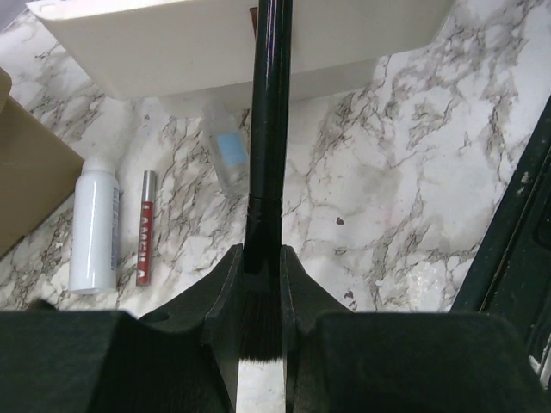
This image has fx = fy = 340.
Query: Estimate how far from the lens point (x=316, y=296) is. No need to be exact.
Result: 9 cm
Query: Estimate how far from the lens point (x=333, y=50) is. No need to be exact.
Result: 24 cm
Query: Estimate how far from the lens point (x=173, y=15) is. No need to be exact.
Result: 19 cm
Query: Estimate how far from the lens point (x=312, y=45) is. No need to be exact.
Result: 23 cm
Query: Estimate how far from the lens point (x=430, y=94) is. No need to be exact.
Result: 42 cm
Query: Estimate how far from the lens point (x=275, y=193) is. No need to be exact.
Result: 13 cm
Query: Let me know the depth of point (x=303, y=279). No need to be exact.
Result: 10 cm
